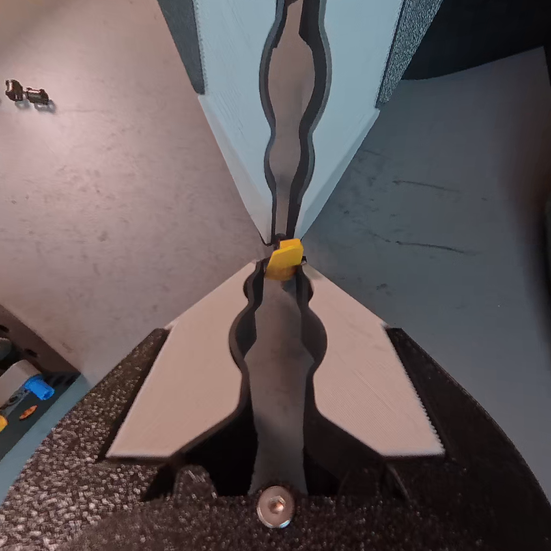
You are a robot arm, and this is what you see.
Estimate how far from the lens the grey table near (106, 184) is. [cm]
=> 18.0 centimetres.
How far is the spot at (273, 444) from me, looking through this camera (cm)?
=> 14.2 centimetres.
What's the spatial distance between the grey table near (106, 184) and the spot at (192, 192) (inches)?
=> 1.8 inches.
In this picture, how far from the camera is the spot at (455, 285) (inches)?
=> 6.7 inches.
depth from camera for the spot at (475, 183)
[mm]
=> 190 millimetres.
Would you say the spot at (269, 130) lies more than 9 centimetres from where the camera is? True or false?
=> True.
